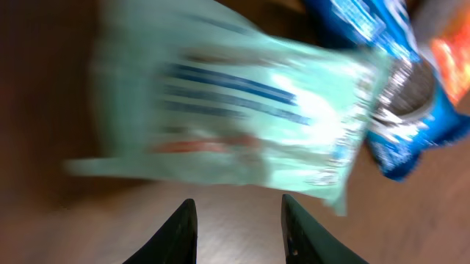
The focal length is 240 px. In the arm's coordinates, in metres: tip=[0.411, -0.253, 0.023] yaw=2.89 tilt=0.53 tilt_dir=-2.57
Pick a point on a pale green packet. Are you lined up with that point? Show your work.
Pale green packet: pixel (233, 106)
Going straight down, the gripper lands at: (211, 196)
Offset right in the image ~ -0.001 m
Offset up in the image ~ 0.044 m
Image right, in the arm's axes = (cos(yaw), sin(yaw)) = (cos(2.89), sin(2.89)) = (-0.969, 0.249)
Image up, in the arm's axes = (-sin(yaw), cos(yaw)) = (-0.249, -0.969)
Move = offset right * image right + offset up * image up = -0.001 * (-0.969, 0.249) + 0.044 * (-0.249, -0.969) = (-0.010, -0.043) m
New position = tip + move = (0.411, -0.253) + (-0.010, -0.043) = (0.401, -0.296) m
Distance to move = sqrt((-0.010)**2 + (-0.043)**2) = 0.044 m
Lined up (within 0.02 m)? 0.044 >= 0.02, so no
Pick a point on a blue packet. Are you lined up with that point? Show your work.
Blue packet: pixel (360, 22)
Going straight down, the gripper lands at: (211, 196)
Offset right in the image ~ 0.062 m
Offset up in the image ~ 0.084 m
Image right, in the arm's axes = (cos(yaw), sin(yaw)) = (cos(2.89), sin(2.89)) = (-0.969, 0.249)
Image up, in the arm's axes = (-sin(yaw), cos(yaw)) = (-0.249, -0.969)
Move = offset right * image right + offset up * image up = 0.062 * (-0.969, 0.249) + 0.084 * (-0.249, -0.969) = (-0.081, -0.066) m
New position = tip + move = (0.411, -0.253) + (-0.081, -0.066) = (0.330, -0.319) m
Distance to move = sqrt((-0.081)**2 + (-0.066)**2) = 0.104 m
Lined up (within 0.02 m)? 0.104 >= 0.02, so no
